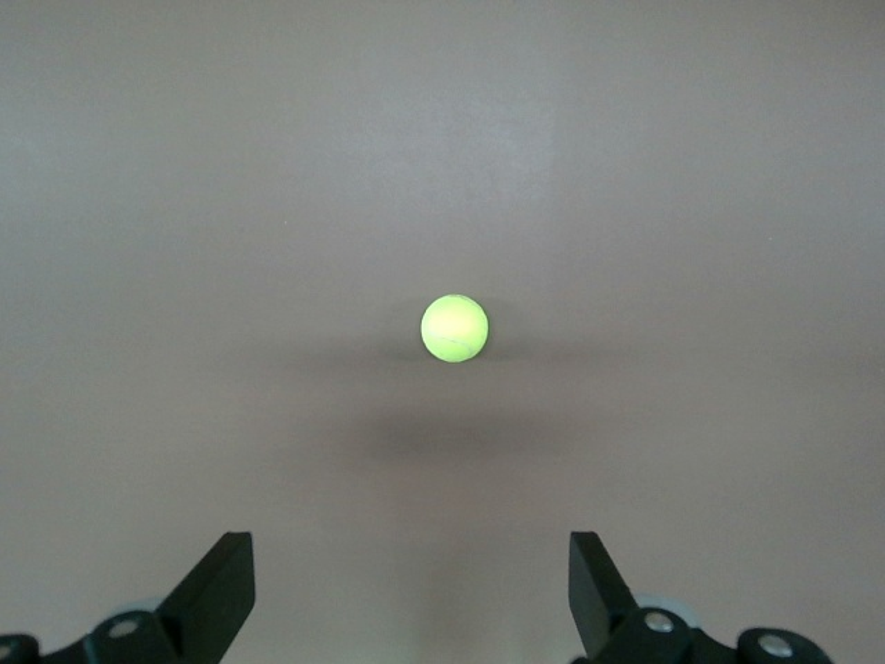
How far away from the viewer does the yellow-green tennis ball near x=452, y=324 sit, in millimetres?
508 millimetres
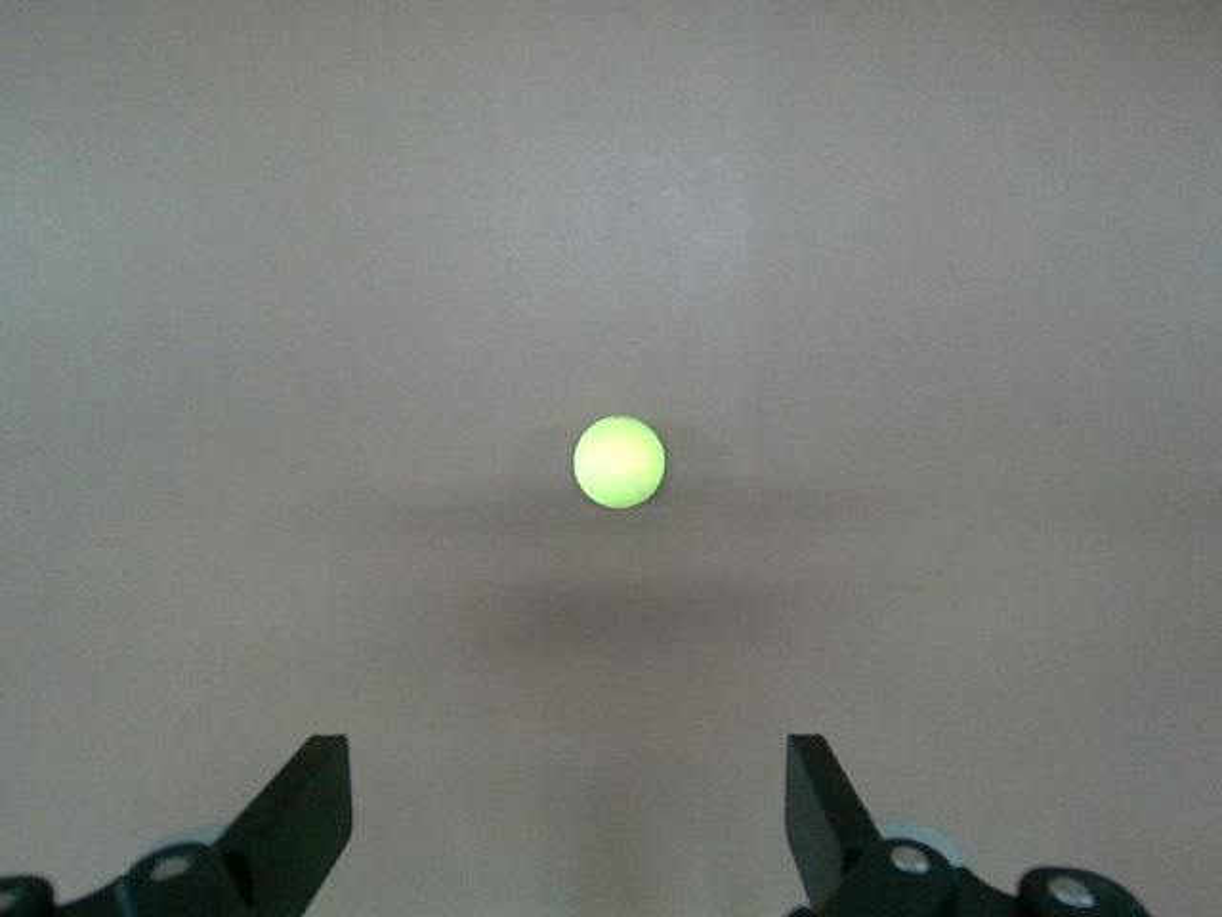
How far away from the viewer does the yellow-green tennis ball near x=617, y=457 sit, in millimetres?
516 millimetres
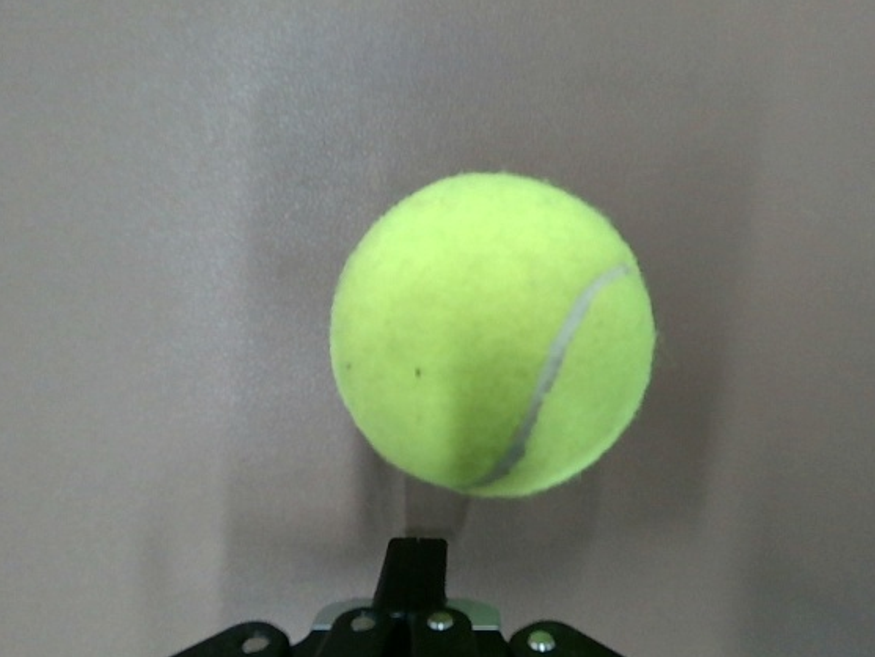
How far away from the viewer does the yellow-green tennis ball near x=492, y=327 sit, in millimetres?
105 millimetres
